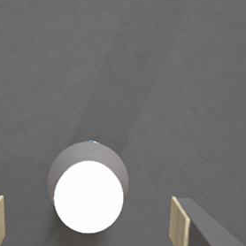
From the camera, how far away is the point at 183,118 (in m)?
0.28

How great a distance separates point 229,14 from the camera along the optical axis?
295 mm

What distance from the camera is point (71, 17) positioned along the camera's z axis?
27.5cm

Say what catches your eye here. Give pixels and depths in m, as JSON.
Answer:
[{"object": "bottle", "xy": [87, 186], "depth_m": 0.126}]

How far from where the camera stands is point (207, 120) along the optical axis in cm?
28.6

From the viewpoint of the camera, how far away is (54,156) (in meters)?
0.27

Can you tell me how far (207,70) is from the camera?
0.29 metres

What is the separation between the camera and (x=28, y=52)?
0.27m
